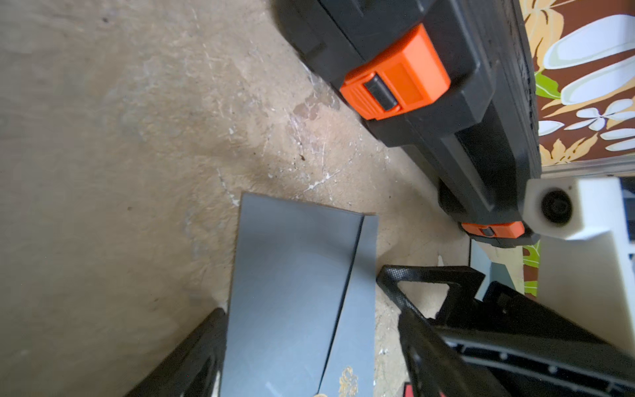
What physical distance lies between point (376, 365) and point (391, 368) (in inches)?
0.90

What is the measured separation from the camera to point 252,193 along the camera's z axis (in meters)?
0.11

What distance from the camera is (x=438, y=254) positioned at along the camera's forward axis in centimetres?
25.0

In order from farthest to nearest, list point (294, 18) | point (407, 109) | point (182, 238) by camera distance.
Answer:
1. point (407, 109)
2. point (294, 18)
3. point (182, 238)

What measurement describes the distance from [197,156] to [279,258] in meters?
0.06

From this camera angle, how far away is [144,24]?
0.288ft

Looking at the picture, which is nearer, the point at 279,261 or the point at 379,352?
the point at 279,261

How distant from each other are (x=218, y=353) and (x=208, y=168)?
0.07 m

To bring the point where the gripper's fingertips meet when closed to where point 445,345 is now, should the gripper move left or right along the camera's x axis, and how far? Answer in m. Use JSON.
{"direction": "right", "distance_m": 0.042}

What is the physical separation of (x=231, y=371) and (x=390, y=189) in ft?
0.53

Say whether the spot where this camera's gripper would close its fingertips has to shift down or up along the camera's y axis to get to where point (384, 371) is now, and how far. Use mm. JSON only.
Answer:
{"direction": "down", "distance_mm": 76}

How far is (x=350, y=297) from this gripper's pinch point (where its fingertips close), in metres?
0.06

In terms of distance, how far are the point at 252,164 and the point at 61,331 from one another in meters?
0.08

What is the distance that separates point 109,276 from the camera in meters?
0.08

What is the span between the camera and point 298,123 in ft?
0.44

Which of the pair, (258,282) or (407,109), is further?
(407,109)

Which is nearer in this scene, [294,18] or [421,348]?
[421,348]

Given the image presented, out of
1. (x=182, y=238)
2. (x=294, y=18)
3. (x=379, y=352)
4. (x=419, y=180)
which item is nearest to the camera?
(x=182, y=238)

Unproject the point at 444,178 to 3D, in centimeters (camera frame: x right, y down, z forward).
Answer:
(11.1, -1.3, 19.1)

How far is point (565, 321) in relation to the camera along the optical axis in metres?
0.12

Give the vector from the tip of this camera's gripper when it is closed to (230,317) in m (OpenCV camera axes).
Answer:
(-0.038, 0.001, 0.005)

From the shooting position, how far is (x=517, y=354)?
3.45 inches

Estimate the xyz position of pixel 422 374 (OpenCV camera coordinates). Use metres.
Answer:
(0.039, 0.061, 0.081)

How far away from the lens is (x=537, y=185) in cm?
13.5

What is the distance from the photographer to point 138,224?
8.2 cm

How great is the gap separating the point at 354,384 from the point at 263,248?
0.11 meters

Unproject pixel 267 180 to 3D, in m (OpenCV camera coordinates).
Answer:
(-0.025, -0.007, 0.118)
